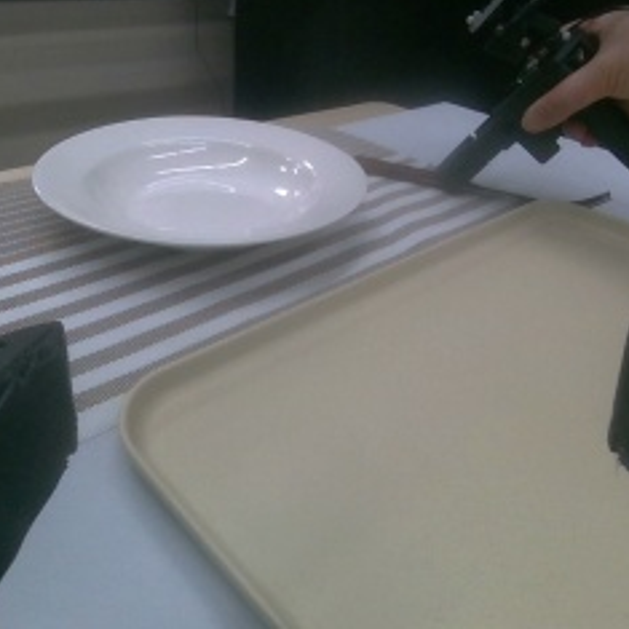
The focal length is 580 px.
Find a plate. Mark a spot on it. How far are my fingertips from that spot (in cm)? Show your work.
Where the fingertips would meet: at (330, 346), depth: about 11.4 cm
Plate: at (183, 180), depth: about 42.9 cm
Ahead = object depth - fingertip depth = 42.9 - 11.4 = 31.5 cm
Right of the fingertips: about -8.2 cm
Down from the fingertips: about -10.2 cm
Straight-line distance = sqrt(ahead^2 + right^2 + down^2) = sqrt(31.5^2 + (-8.2)^2 + (-10.2)^2) = 34.1 cm
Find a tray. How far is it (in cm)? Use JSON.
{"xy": [370, 448], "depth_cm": 23.2}
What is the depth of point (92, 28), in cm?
150.0
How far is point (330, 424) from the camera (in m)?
0.242
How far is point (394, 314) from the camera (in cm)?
31.2
